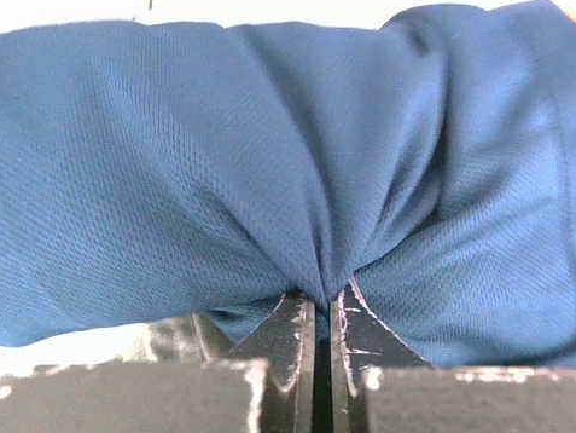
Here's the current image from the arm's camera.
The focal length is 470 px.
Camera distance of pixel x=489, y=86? 14.3 centimeters.
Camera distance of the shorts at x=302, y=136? 12.7 centimeters.
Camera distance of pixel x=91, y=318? 12.3 centimeters.
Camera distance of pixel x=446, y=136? 13.9 centimeters.
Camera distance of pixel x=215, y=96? 12.5 centimeters.
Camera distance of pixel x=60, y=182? 11.5 centimeters.
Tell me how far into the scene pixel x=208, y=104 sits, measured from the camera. 12.3 centimeters.
